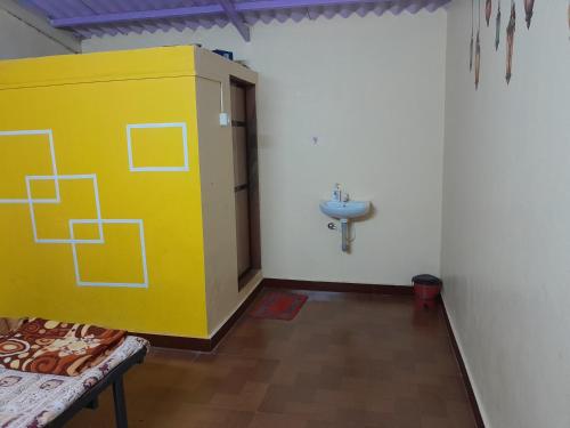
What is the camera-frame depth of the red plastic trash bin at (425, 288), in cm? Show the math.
Opposite edges: (426, 273), (426, 307)
True span across the line of sight ~ 31.8 cm
Span in the image = 307 - 273 = 34 px
Focal length ~ 450 px
Distance from the camera = focal length * true span / span in the image = 450 * 31.8 / 34 = 420.9 cm
